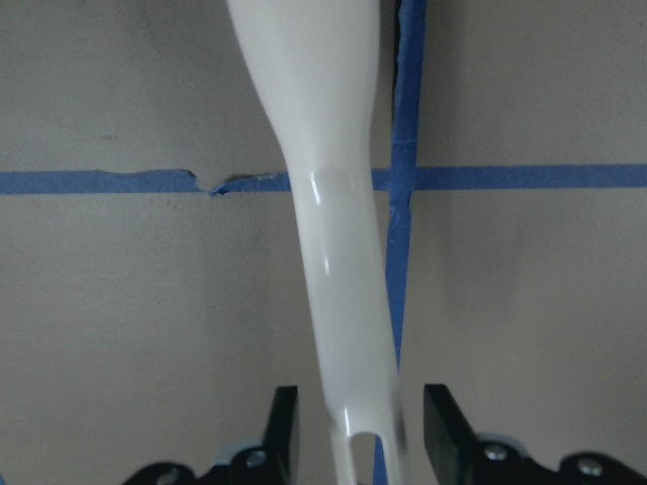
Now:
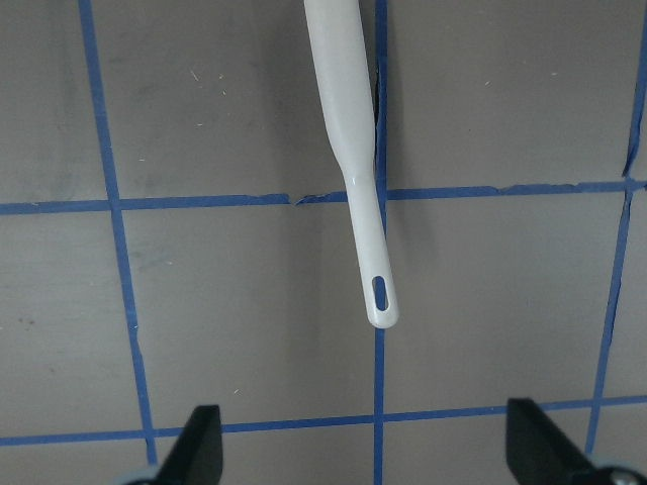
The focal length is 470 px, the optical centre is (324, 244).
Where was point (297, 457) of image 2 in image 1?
out of view
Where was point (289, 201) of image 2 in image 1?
[198, 187]
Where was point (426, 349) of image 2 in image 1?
hidden
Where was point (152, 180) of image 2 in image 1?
out of view
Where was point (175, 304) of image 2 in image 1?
[10, 360]
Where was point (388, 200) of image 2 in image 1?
[417, 190]
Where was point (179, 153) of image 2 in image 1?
out of view
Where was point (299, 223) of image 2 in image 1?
[223, 232]
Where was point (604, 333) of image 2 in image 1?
out of view
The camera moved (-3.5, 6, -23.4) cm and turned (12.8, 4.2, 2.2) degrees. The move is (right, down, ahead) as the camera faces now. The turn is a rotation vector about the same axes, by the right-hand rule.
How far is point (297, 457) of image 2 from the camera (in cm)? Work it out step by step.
Same point in image 1: out of view, so can't triangulate
Depth by eye ≈ 50.0 cm
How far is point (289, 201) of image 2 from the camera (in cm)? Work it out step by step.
Same point in image 1: (198, 187)
Lens distortion: small
Without the rotation = (198, 187) rotated by (-12.8, -4.2, -2.2) degrees = (160, 298)
Parallax in x = 160 - 289 = -129 px
Pixels from centre = 160 - 324 = -164 px
Depth = (focal length · move right - pixels from centre · move ahead) / parallax = (470 · (-3.5) - (-164) · (-23.4)) / (-129) = (-1645 - 3837.6) / (-129) = -5482.6 / (-129) = 42.5 cm
